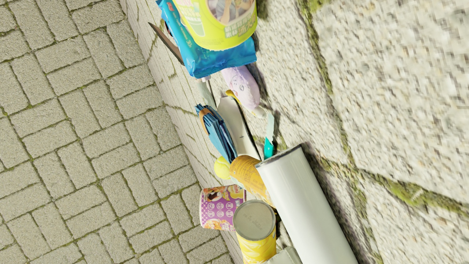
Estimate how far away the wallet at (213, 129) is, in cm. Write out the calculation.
Opposite edges: (200, 103), (230, 163)
True size across the line of sight ≈ 13.8 cm
Apparent size = √((230 - 200)² + (163 - 103)²) = 67 px
Focal length ≈ 340 px
Depth = focal length × true size / apparent size = 340 × 13.8 / 67 = 70.0 cm
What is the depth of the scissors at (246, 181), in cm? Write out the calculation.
Opposite edges: (255, 159), (255, 196)
True size across the line of sight ≈ 8.1 cm
Apparent size = 196 - 159 = 37 px
Depth = focal length × true size / apparent size = 340 × 8.1 / 37 = 74.4 cm
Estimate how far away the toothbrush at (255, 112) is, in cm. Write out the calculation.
Opposite edges: (225, 93), (266, 116)
True size across the line of sight ≈ 8.0 cm
Apparent size = √((266 - 225)² + (116 - 93)²) = 47 px
Depth = focal length × true size / apparent size = 340 × 8.0 / 47 = 57.9 cm
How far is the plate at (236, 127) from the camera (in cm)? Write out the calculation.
Opposite edges: (224, 96), (253, 157)
True size across the line of sight ≈ 14.6 cm
Apparent size = √((253 - 224)² + (157 - 96)²) = 68 px
Depth = focal length × true size / apparent size = 340 × 14.6 / 68 = 73.0 cm
